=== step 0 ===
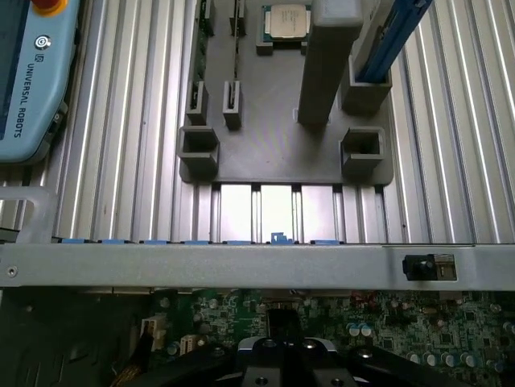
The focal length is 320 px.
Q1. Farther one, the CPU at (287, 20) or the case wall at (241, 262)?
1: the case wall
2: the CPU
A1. 2

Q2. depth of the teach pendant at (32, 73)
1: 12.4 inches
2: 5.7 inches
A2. 1

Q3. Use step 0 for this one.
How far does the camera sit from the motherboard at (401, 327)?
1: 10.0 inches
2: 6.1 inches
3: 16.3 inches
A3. 1

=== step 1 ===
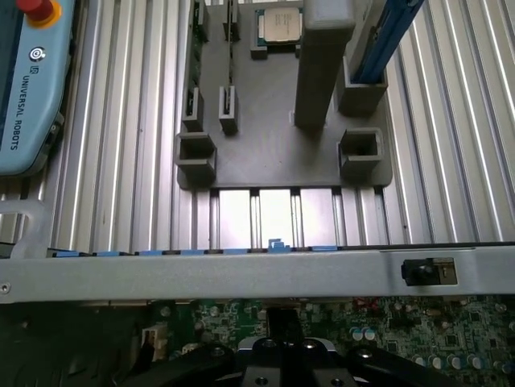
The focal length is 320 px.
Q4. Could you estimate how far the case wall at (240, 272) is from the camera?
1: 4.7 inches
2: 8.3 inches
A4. 1

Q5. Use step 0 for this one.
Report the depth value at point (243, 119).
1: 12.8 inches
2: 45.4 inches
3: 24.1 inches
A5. 1

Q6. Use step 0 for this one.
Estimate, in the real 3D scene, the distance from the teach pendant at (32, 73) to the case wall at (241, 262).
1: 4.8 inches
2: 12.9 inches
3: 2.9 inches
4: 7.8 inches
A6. 2

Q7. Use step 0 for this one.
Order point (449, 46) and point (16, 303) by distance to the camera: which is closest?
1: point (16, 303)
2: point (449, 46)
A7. 1

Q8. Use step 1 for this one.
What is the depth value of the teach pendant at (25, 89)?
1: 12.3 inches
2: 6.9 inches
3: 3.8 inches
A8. 1

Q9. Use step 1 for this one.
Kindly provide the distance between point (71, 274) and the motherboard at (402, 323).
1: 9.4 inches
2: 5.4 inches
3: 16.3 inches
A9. 1

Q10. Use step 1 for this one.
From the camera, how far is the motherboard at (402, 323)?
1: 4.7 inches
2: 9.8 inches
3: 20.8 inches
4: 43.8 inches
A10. 2

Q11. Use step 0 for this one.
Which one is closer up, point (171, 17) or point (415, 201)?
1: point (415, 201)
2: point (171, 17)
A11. 1

